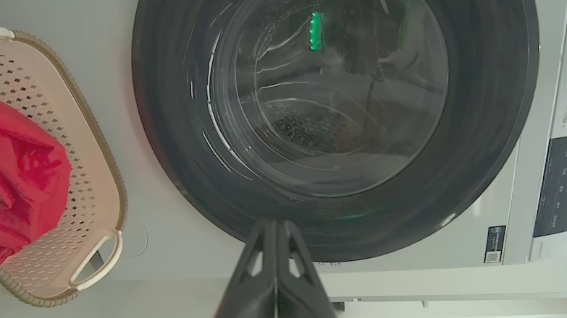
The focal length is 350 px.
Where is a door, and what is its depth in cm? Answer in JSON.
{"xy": [335, 84], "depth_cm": 41.9}
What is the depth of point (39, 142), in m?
0.368
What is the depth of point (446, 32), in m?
0.349
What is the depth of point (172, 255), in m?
0.518
